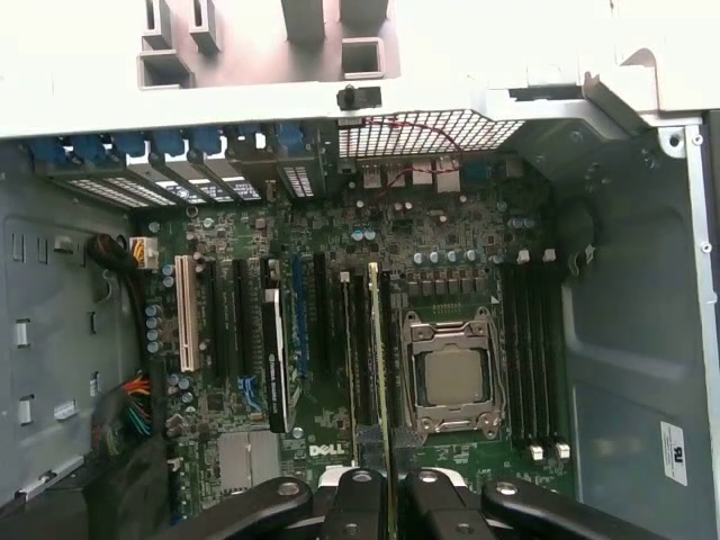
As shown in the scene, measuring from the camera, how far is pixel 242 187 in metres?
0.30

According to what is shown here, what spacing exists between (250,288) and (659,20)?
41.2 centimetres

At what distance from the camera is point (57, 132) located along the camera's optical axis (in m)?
0.19

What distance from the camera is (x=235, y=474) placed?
327 mm

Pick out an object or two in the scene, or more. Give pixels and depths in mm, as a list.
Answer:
- silver processor socket (453,375): 337 mm

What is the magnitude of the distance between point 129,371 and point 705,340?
13.77 inches

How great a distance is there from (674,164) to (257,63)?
0.30 metres

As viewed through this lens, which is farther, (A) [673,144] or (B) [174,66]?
(B) [174,66]

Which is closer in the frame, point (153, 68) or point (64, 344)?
point (64, 344)

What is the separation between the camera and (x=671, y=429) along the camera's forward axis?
0.24 meters

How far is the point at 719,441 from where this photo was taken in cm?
20.3

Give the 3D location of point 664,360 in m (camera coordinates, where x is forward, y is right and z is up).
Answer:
(0.242, 0.168, -0.046)

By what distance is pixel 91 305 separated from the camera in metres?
0.28

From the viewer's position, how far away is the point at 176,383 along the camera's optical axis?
33.0cm

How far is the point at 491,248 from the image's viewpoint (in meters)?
0.35

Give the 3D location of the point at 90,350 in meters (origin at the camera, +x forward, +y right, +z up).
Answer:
(0.277, -0.168, -0.046)

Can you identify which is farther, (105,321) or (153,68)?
(153,68)

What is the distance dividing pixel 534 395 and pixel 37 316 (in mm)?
334
